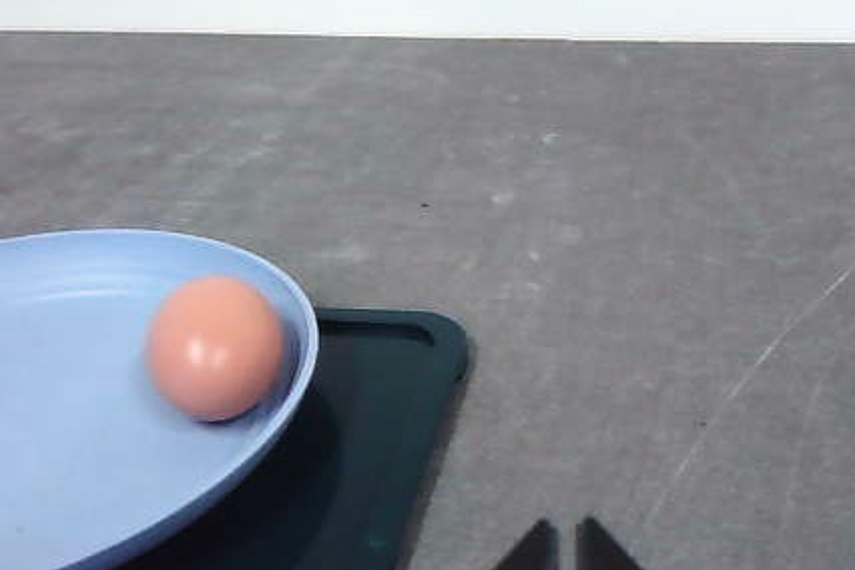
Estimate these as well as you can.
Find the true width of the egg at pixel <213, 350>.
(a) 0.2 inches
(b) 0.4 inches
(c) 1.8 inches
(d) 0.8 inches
c
